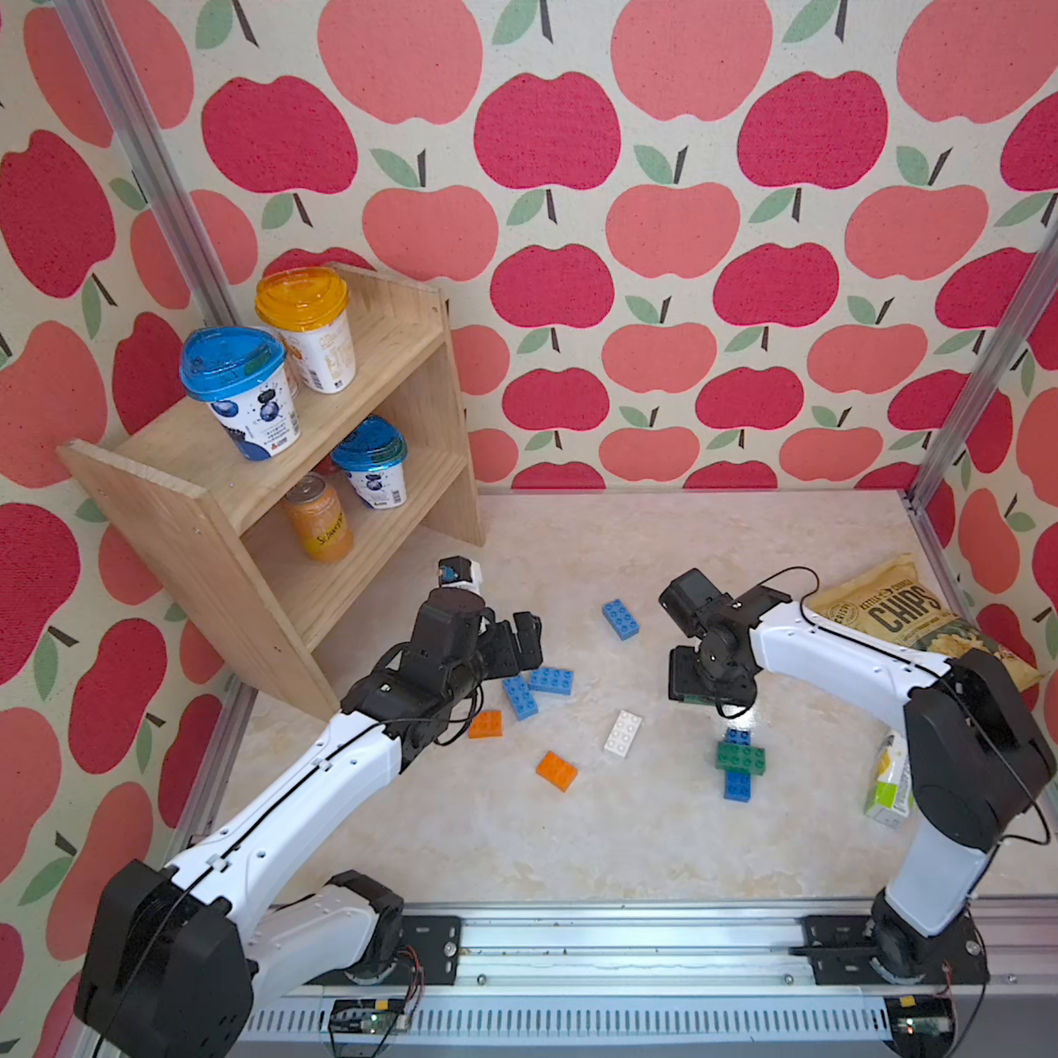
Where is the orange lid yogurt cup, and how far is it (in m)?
(307, 302), 0.663 m
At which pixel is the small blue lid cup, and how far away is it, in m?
(372, 454), 0.849 m
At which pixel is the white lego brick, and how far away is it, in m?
(621, 741), 0.911 m
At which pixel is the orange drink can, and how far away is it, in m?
(320, 521), 0.799 m
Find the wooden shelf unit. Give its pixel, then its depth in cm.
(290, 561), 85.8 cm
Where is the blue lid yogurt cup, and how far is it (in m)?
(248, 384), 0.596 m
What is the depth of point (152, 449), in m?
0.688
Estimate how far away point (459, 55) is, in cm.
75.9
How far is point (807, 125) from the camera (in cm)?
81.8
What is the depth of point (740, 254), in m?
0.941
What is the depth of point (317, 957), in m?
0.570
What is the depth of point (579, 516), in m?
1.195
